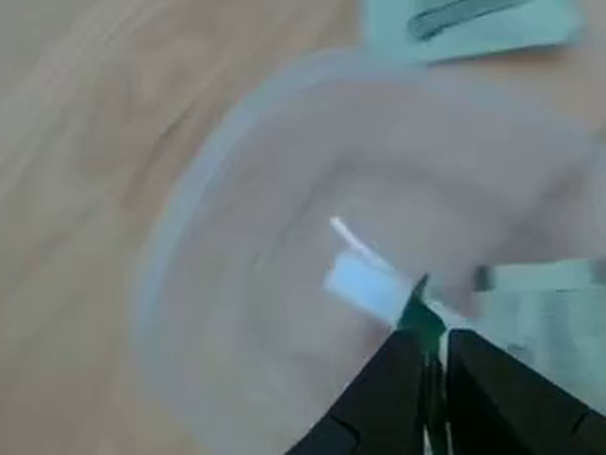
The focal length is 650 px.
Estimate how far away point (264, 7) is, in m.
0.196
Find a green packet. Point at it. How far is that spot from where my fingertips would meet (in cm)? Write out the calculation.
Where the fingertips would meet: at (428, 350), depth ≈ 11.0 cm
Green packet: at (458, 1), depth ≈ 18.9 cm
Forward = object depth − fingertip depth = 18.9 − 11.0 = 7.9 cm
Right of the fingertips ≈ 1.6 cm
Down from the fingertips ≈ -8.7 cm
Straight-line distance = √(forward² + right² + down²) = √(7.9² + 1.6² + (-8.7)²) = 11.9 cm
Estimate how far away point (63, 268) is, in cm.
19.2
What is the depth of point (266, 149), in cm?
19.1
